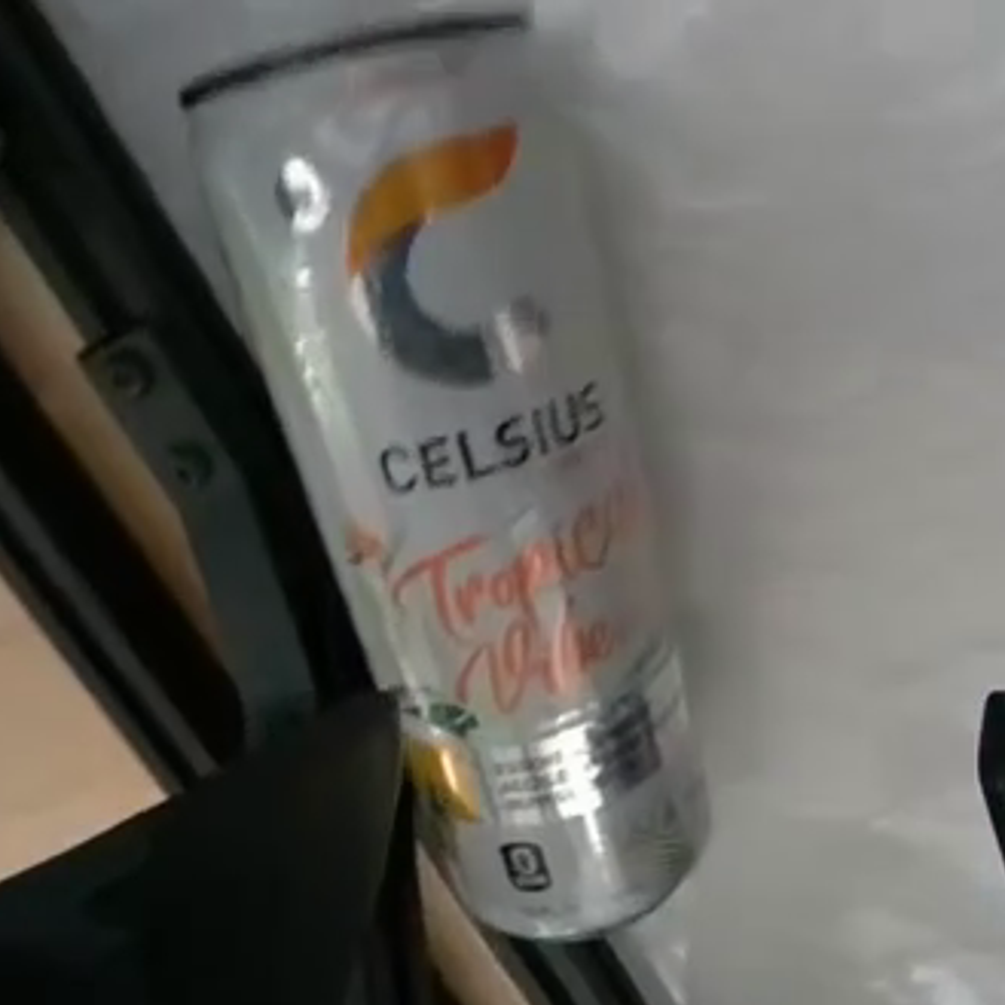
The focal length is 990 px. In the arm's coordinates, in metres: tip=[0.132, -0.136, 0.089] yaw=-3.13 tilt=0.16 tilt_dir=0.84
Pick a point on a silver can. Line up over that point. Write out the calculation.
Silver can: at (493, 523)
Spot straight below the gripper: (698, 453)
Error right in the picture: about -0.028 m
Error up in the picture: about 0.007 m (measured in the arm's xy plane; from this camera angle, the point appears below the landing spot)
Picture right, in the arm's axes = (cos(yaw), sin(yaw)) = (cos(-3.13), sin(-3.13)) = (-1.000, -0.012)
Picture up, in the arm's axes = (-sin(yaw), cos(yaw)) = (0.012, -1.000)
Move = error right * picture right + error up * picture up = -0.028 * (-1.000, -0.012) + 0.007 * (0.012, -1.000) = (0.028, -0.007) m
Target = tip + move = (0.132, -0.136) + (0.028, -0.007) = (0.160, -0.143) m
Length of the move = sqrt(0.028^2 + (-0.007)^2) = 0.029 m
Lined up already (within 0.02 m)? 0.029 >= 0.02, so no
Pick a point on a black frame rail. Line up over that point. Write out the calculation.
Black frame rail: at (197, 520)
Spot straight below the gripper: (698, 453)
Error right in the picture: about -0.089 m
Error up in the picture: about -0.008 m
Picture right, in the arm's axes = (cos(yaw), sin(yaw)) = (cos(-3.13), sin(-3.13)) = (-1.000, -0.012)
Picture up, in the arm's axes = (-sin(yaw), cos(yaw)) = (0.012, -1.000)
Move = error right * picture right + error up * picture up = -0.089 * (-1.000, -0.012) + (-0.008) * (0.012, -1.000) = (0.089, 0.009) m
Target = tip + move = (0.132, -0.136) + (0.089, 0.009) = (0.221, -0.127) m
Length of the move = sqrt(0.089^2 + 0.009^2) = 0.089 m
Lined up already (within 0.02 m)? 0.089 >= 0.02, so no
